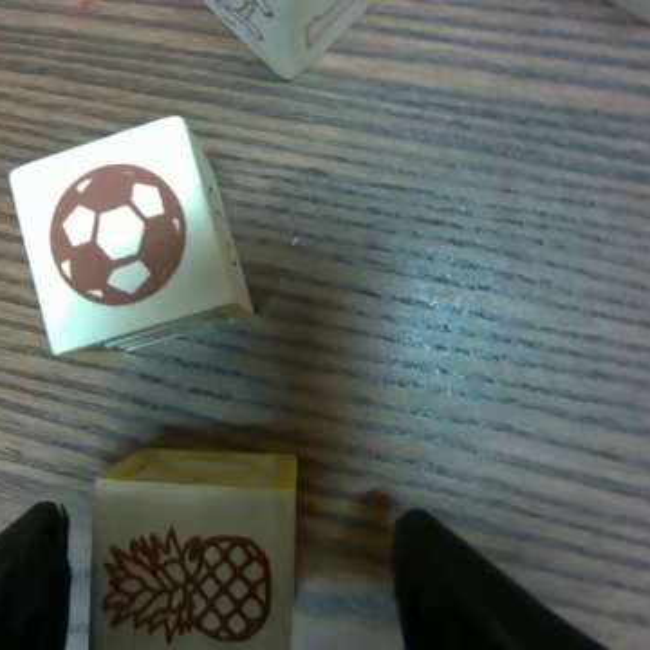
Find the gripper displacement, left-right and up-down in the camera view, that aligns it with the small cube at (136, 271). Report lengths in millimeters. The end effector points straight at the small cube at (136, 271) after shifting 16 mm to the left and 42 mm up.
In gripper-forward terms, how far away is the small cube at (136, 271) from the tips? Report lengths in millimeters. Depth-wise, along the approach, the small cube at (136, 271) lies in front of the fingers by 11 mm.
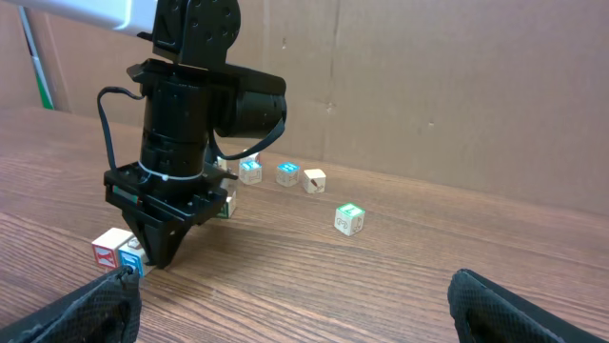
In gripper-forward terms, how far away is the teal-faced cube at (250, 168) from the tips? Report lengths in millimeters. Depth-wise, along the approach, the teal-faced cube at (250, 168) lies in front of the fingers by 412 mm.
